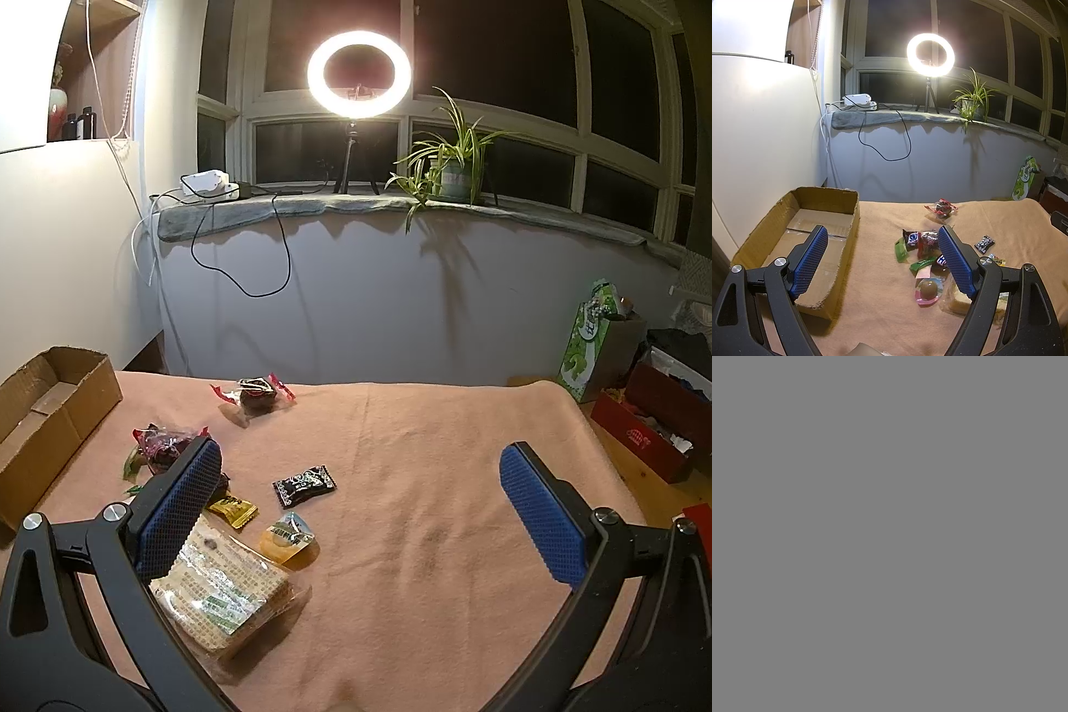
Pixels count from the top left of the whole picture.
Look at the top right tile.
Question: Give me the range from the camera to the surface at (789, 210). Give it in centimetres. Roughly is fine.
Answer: 33

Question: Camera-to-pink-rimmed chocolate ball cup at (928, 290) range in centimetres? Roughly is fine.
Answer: 20

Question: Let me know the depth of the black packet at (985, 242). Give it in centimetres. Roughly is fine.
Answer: 29

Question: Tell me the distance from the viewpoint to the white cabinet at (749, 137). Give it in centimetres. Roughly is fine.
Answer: 26

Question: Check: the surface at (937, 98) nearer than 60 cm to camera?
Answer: No

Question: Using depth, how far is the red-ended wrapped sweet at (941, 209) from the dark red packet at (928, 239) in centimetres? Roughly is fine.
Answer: 12

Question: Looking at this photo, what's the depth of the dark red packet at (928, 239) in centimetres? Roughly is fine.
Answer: 27

